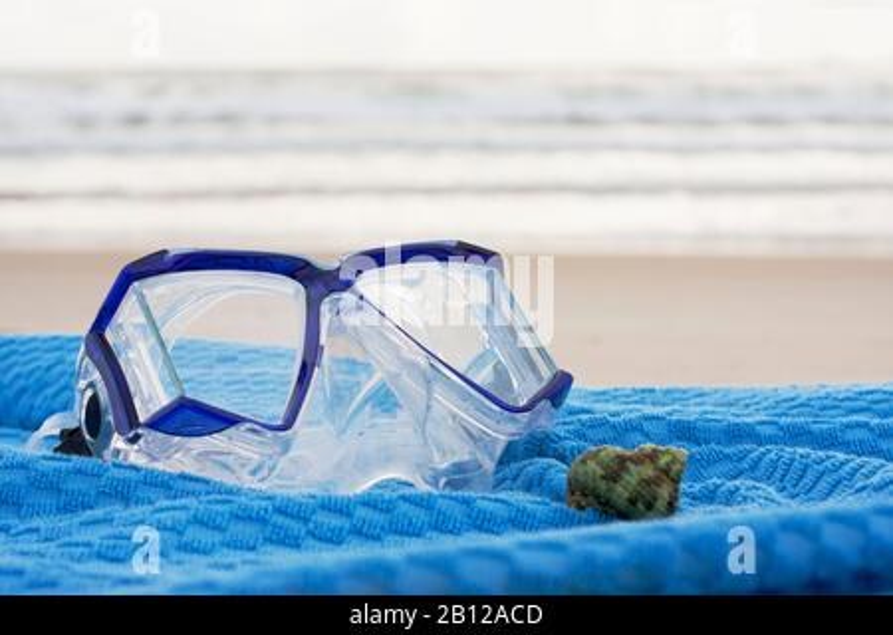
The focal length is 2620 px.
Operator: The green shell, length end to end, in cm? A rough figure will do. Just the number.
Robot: 3
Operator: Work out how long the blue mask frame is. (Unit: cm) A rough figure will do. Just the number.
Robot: 16
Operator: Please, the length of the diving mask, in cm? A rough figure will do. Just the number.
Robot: 16
